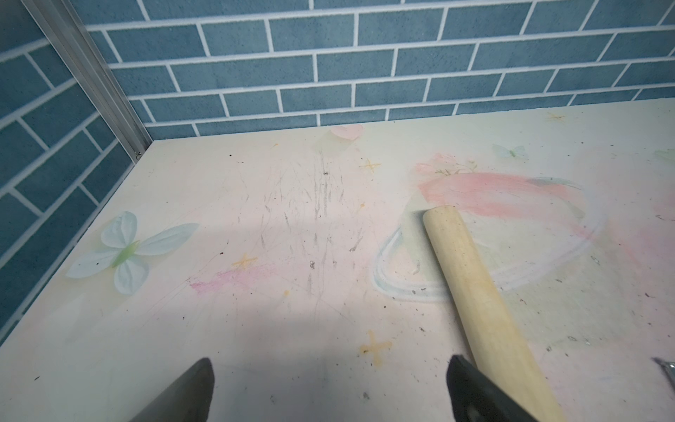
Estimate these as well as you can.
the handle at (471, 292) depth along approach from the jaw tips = 2.9 inches
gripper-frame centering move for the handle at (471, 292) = Right: 4.1 inches, down: 1.3 inches
